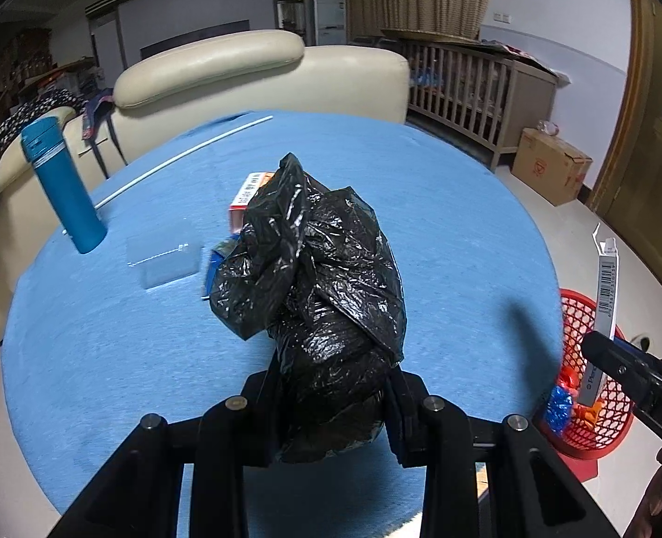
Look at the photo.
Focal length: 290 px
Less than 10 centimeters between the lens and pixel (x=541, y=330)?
no

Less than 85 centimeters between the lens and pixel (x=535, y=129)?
no

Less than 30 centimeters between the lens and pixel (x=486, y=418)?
yes

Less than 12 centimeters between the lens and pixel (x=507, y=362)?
no

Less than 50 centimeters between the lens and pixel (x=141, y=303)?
yes

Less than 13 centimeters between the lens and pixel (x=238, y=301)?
yes

